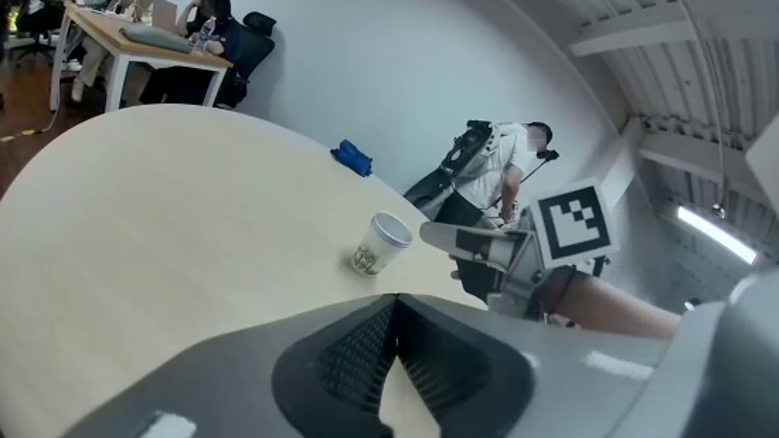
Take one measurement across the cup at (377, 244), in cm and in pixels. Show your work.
Actual span ≈ 5.9 cm
Edges: (366, 233), (393, 260)
Apparent span = √((393 - 366)² + (260 - 233)²) = 38 px
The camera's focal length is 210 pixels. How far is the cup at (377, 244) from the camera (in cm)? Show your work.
Depth = focal length · actual span / apparent span = 210 · 5.9 / 38 = 32.6 cm
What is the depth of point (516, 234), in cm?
17.5
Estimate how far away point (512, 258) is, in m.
0.17
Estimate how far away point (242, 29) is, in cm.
119.2
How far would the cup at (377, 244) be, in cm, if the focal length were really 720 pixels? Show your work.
Depth = focal length · actual span / apparent span = 720 · 5.9 / 38 = 111.8 cm
